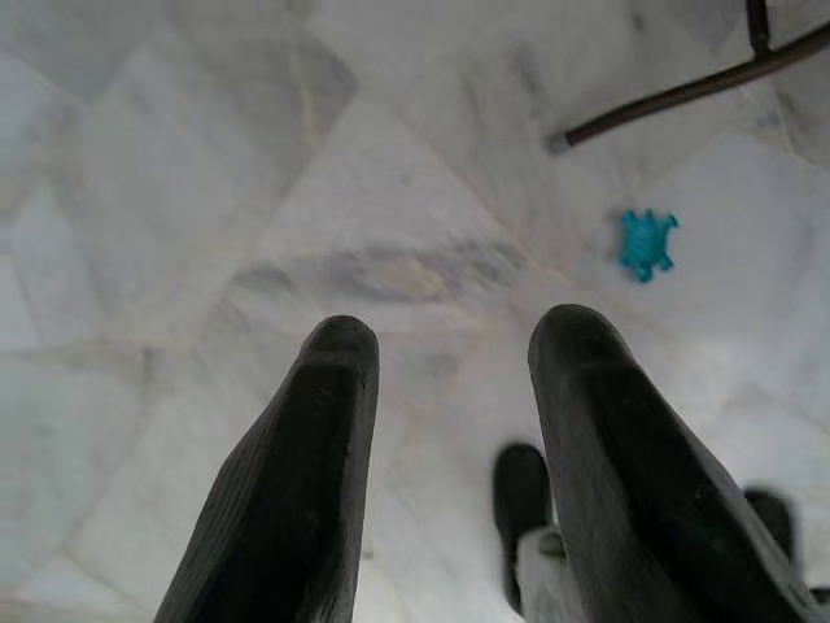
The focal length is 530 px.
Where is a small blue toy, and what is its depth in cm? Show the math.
Location: (646, 234)
Edge pixels: (646, 282), (651, 211)
Apparent size = sqrt((651 - 646)^2 + (282 - 211)^2) = 71 px
Physical size ≈ 8.8 cm
Distance = focal length * physical size / apparent size = 530 * 8.8 / 71 = 65.7 cm
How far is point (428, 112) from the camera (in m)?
0.71
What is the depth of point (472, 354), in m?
0.66
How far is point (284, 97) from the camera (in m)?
0.74
